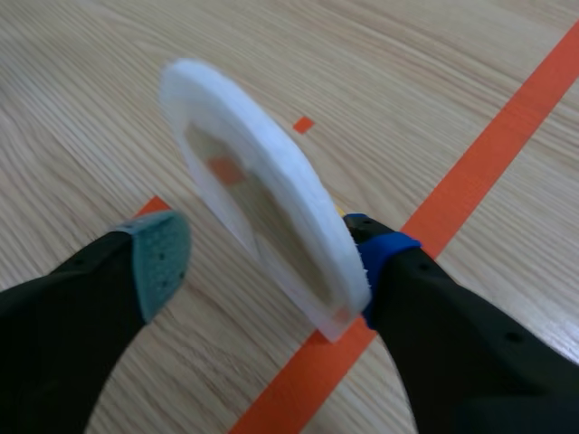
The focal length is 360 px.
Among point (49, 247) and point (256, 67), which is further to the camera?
point (256, 67)

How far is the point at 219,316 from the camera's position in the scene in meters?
0.150

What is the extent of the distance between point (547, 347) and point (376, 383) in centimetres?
8.0

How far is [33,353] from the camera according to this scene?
0.072 m

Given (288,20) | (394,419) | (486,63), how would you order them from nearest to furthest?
(394,419), (486,63), (288,20)

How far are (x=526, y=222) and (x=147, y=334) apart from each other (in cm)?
17.4

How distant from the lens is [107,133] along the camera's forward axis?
19.6cm

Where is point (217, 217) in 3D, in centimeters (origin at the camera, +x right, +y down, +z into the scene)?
(-3.7, 0.1, 16.8)

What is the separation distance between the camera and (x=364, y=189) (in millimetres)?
171

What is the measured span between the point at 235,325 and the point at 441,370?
0.292ft

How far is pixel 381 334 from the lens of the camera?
0.366 feet

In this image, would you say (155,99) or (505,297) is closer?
(505,297)

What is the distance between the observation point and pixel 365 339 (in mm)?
142

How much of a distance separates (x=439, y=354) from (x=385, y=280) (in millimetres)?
27

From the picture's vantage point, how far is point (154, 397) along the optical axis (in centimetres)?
13.8

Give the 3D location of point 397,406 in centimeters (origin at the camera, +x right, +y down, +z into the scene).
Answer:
(3.8, 7.2, 13.1)

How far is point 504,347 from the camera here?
6.7cm

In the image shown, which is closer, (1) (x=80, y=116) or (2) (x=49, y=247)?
(2) (x=49, y=247)

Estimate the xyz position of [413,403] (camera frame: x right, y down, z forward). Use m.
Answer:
(0.032, 0.051, 0.094)

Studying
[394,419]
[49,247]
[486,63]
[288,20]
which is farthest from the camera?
[288,20]

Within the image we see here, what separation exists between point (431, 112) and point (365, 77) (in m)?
0.042

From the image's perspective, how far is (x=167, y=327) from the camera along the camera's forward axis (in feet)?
0.489

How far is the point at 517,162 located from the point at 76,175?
0.225 m
